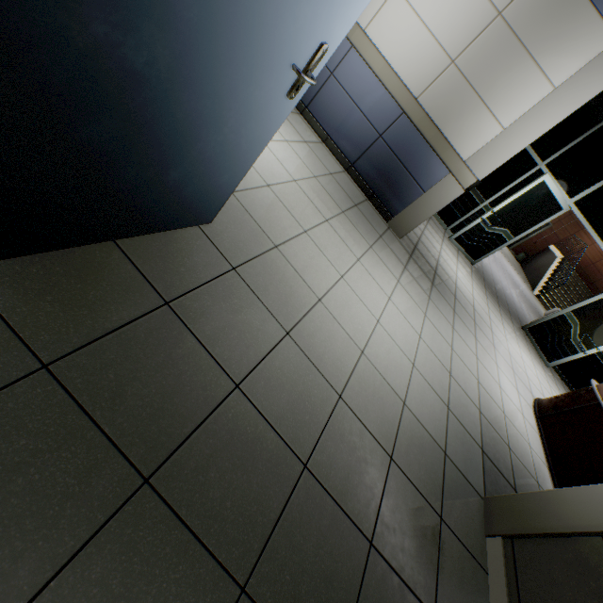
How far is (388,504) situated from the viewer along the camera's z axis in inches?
65.1

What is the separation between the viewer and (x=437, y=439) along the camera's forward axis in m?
2.31

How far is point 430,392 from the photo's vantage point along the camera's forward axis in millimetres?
2609

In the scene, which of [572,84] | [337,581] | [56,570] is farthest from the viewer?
[572,84]

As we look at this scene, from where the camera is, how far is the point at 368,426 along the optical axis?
1.87m

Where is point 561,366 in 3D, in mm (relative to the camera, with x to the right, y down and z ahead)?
(6164, 1555, 7160)

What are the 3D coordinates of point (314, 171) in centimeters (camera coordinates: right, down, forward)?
(15, -149, 345)

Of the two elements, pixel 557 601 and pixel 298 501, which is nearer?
pixel 298 501

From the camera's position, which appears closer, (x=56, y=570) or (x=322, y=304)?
(x=56, y=570)

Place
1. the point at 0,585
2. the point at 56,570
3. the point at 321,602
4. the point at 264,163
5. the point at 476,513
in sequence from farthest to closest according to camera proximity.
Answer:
the point at 264,163, the point at 476,513, the point at 321,602, the point at 56,570, the point at 0,585

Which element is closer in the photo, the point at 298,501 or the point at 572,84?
the point at 298,501

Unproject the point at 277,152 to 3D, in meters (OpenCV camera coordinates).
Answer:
(-0.24, -1.51, 3.04)

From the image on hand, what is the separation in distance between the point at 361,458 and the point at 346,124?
3990 mm

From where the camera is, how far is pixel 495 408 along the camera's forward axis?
11.3ft

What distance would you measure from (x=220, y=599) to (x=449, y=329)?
3.56 metres

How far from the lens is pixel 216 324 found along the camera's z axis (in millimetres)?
1504

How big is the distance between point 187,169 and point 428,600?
7.64 ft

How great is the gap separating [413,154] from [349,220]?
1363 millimetres

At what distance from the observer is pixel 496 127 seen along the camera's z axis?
3373 millimetres

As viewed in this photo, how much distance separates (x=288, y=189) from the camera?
2.78m

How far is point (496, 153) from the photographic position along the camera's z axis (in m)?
3.44

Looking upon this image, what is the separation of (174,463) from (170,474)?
4cm

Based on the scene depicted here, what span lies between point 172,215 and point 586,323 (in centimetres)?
829
